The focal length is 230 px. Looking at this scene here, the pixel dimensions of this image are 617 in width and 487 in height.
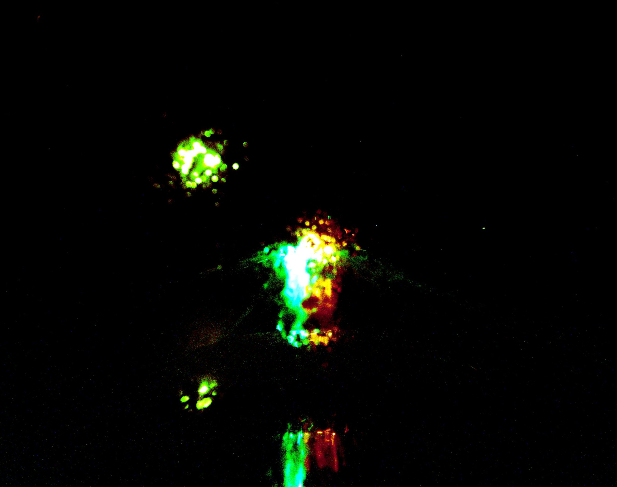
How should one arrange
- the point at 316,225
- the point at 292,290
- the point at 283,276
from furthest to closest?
the point at 316,225 → the point at 283,276 → the point at 292,290

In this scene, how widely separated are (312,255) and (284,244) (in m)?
61.5

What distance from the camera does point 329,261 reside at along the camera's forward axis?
1333 centimetres

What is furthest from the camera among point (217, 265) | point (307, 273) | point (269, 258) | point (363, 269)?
point (269, 258)

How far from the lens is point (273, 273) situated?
1133 centimetres

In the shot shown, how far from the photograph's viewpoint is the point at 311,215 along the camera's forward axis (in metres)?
73.9

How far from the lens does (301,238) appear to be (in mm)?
61717

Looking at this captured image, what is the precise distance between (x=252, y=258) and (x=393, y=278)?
57.6 feet

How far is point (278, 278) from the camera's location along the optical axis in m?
9.87

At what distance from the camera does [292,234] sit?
61.2 m

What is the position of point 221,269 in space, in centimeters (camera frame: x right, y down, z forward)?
(-578, 172, 1460)

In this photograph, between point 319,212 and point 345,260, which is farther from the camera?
point 319,212

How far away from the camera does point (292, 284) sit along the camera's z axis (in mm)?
8301

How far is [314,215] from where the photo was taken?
7379cm

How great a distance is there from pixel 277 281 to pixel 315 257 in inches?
179

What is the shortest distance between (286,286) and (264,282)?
143cm

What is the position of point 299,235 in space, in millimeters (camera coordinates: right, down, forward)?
(-4343, -2140, 73478)

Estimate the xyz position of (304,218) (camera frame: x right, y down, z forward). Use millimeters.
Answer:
(-2808, -7616, 74624)

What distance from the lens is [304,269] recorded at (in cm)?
1307

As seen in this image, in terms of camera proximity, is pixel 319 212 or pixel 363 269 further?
pixel 319 212

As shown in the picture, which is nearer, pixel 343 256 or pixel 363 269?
pixel 363 269

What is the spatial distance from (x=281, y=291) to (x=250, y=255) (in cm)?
1717

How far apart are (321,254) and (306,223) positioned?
61.5m
